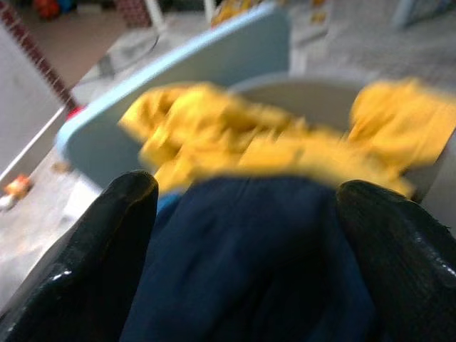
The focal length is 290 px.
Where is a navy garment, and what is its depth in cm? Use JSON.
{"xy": [239, 265], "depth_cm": 14.7}
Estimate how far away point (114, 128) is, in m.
0.32
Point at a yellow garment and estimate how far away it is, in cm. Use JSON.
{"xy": [402, 122], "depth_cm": 31.5}
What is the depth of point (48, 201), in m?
1.08
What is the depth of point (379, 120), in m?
0.33
